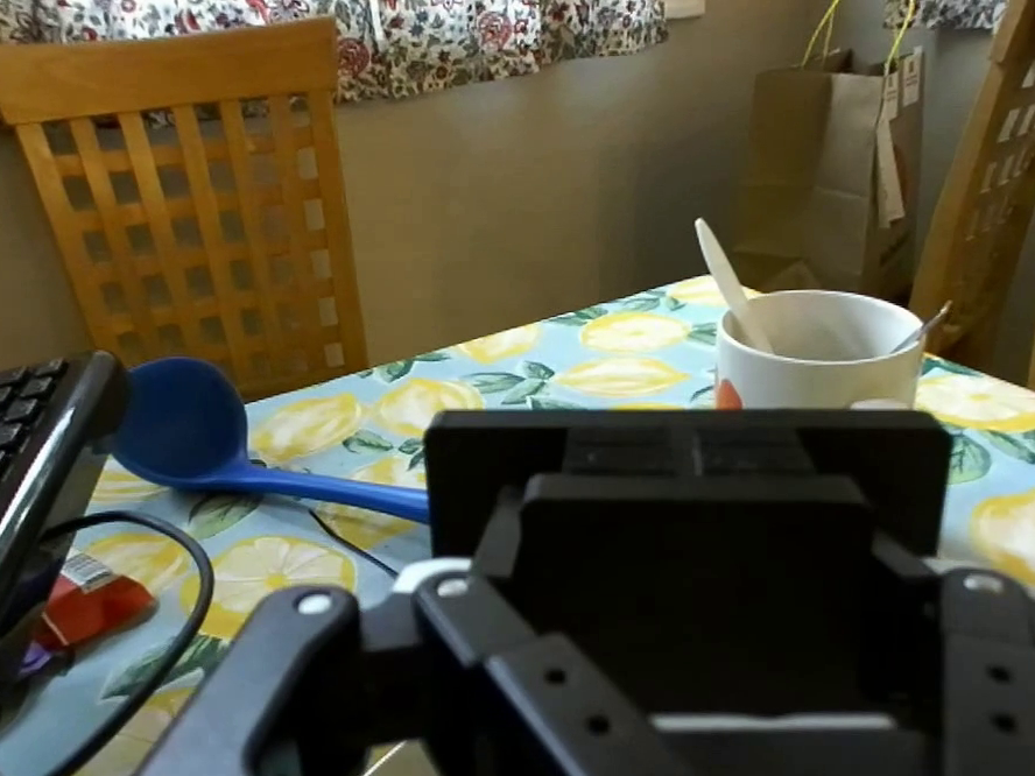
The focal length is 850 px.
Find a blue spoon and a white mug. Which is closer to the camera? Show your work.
Blue spoon: pixel (182, 435), depth ≈ 48.7 cm
White mug: pixel (835, 368), depth ≈ 32.9 cm
Compare the depths: 32.9 < 48.7
Closer to the camera: white mug
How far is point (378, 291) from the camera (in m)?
1.471
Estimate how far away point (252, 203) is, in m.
1.159
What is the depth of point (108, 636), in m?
0.385
